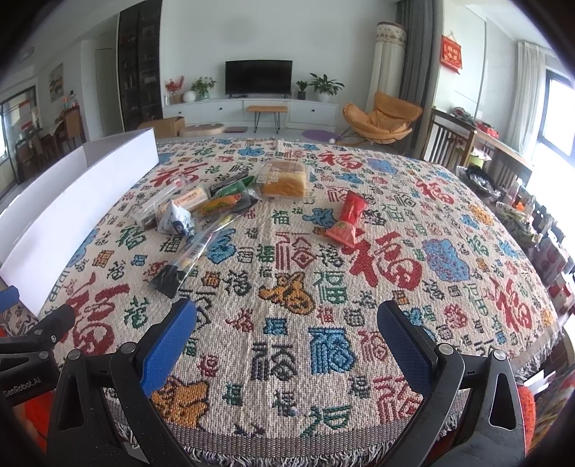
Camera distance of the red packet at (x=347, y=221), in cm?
Approximately 31.5 cm.
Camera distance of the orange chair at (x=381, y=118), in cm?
Approximately 196.5 cm.
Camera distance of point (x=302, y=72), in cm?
Approximately 231.3 cm.
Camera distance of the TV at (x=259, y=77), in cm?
Approximately 235.1 cm.
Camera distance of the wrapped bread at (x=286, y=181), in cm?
Approximately 36.0 cm.
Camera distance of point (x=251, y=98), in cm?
Approximately 248.2 cm.
